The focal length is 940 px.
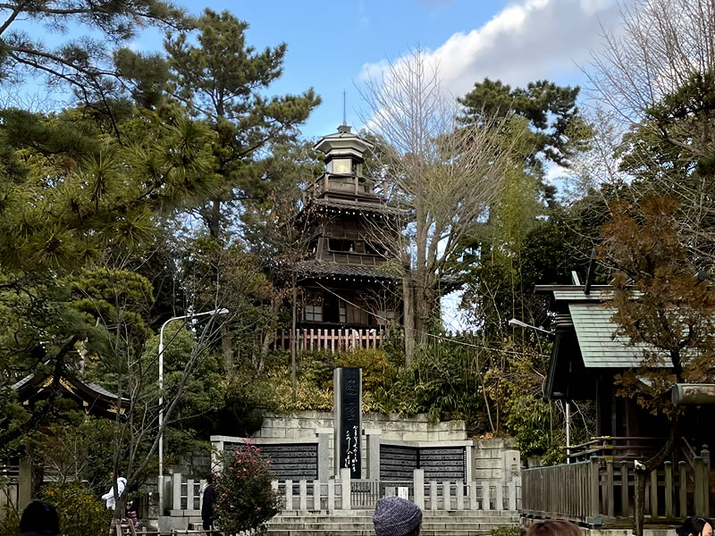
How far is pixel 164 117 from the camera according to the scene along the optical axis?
389 inches

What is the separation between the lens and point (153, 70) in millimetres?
9984

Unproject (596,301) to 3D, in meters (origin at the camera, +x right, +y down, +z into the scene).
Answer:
(3.67, 0.51, 14.48)

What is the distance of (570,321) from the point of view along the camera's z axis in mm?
14750

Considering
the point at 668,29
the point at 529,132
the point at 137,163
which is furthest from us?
the point at 529,132

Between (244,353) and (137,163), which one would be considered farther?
(244,353)

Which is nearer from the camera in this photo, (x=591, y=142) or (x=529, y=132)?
(x=591, y=142)

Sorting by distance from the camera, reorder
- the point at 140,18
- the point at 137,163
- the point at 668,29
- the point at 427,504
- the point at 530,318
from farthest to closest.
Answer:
1. the point at 530,318
2. the point at 427,504
3. the point at 668,29
4. the point at 140,18
5. the point at 137,163

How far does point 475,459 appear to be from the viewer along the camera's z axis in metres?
27.0

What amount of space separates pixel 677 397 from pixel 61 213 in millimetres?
6576

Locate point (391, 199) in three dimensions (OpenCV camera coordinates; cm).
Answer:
(124, -247, 3416)

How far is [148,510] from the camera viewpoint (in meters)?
24.2

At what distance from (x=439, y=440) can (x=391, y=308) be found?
25.5 feet

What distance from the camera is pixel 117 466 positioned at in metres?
12.4

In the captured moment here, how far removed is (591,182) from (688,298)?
62.7 ft

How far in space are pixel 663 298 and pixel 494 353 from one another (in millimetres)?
18201

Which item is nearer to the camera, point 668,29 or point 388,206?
point 668,29

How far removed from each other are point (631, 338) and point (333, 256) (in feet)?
80.0

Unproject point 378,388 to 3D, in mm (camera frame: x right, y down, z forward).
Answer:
(669, 3831, 30094)

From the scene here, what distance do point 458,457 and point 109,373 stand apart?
960 cm

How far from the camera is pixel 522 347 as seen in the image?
28922mm

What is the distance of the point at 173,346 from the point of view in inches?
996

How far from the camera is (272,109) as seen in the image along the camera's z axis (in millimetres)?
33594
